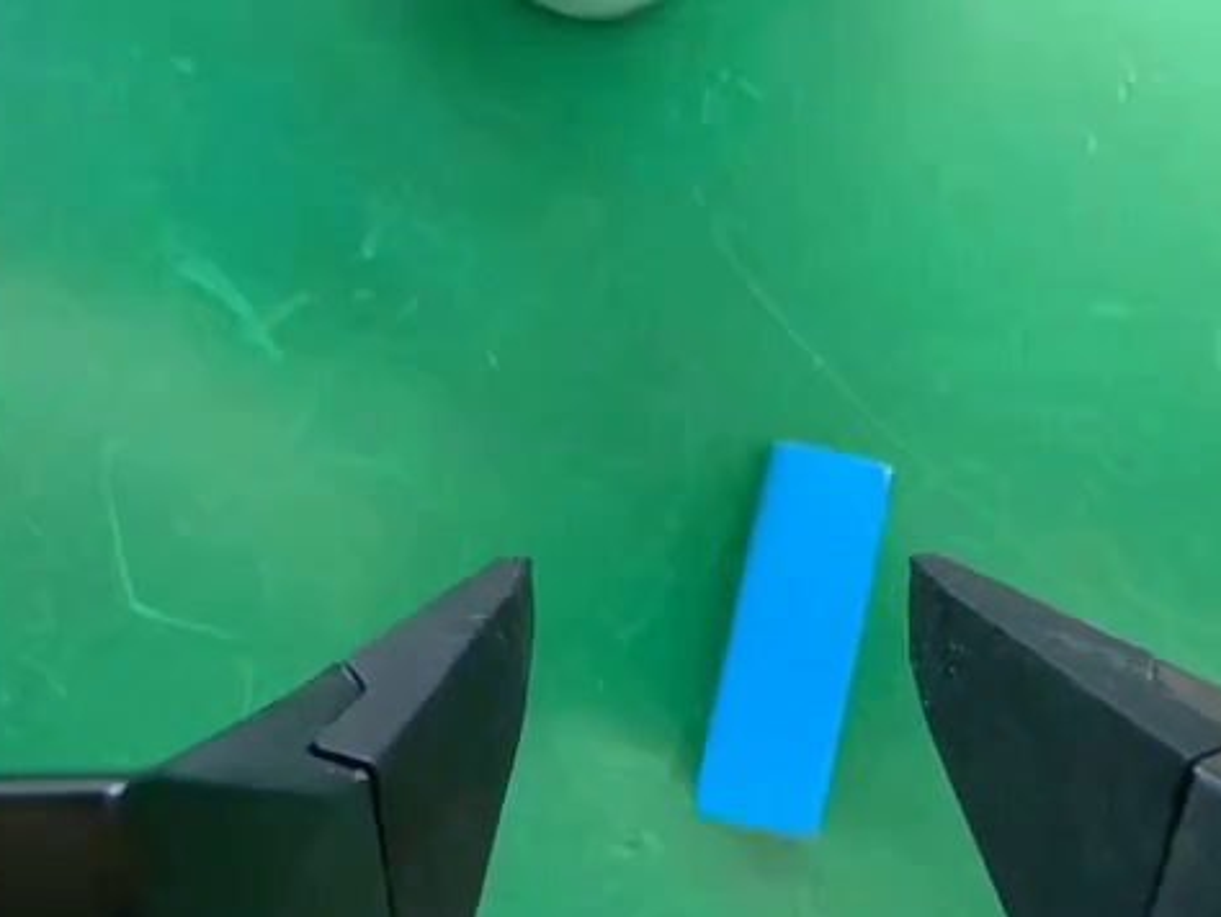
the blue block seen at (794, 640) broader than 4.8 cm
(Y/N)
N.
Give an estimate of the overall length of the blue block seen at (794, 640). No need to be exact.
7 cm.
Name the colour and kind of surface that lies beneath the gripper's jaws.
a scuffed green surface
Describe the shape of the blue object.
a long rectangular block
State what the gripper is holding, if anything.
nothing
